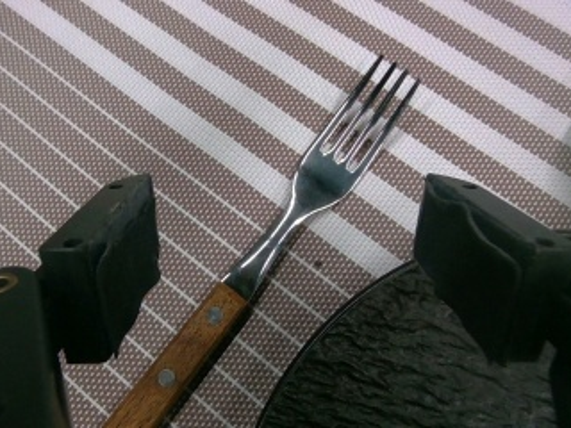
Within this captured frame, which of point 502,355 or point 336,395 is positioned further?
point 336,395

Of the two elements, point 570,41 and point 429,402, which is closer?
point 429,402

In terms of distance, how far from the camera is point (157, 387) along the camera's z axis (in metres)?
0.131

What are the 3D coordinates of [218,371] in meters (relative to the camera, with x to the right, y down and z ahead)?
(-0.025, 0.059, 0.142)

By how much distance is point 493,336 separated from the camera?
0.258 ft

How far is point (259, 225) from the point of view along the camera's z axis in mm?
156

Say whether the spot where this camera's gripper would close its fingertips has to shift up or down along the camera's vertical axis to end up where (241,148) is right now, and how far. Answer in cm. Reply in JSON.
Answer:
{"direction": "up", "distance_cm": 2.9}

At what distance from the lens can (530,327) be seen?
0.075m

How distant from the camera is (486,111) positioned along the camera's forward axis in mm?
168

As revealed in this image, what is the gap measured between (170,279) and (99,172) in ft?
0.184

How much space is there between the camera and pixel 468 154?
163 mm

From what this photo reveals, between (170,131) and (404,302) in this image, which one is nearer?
(404,302)

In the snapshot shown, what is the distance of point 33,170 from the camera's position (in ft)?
0.523

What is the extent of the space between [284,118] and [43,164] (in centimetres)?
10.6

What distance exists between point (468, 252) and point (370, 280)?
69 mm

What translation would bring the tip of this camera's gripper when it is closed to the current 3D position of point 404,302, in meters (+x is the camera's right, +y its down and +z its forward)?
(0.036, 0.027, 0.018)

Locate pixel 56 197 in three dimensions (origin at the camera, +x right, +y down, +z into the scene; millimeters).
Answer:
(-97, -7, 157)

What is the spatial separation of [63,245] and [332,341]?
0.087 metres

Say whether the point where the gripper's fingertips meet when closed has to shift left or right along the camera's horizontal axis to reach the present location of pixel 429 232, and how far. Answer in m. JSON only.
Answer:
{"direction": "right", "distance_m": 0.032}

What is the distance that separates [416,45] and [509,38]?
0.133 feet

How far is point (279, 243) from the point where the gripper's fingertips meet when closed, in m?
0.043

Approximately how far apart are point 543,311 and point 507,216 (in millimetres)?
19

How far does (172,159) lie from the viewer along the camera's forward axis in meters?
0.161

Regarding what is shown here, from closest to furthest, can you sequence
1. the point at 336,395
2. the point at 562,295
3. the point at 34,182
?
1. the point at 562,295
2. the point at 336,395
3. the point at 34,182

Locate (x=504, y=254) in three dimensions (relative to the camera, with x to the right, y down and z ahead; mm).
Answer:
(41, 8, 75)

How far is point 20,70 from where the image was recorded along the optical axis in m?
0.170

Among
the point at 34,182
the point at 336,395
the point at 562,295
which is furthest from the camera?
the point at 34,182
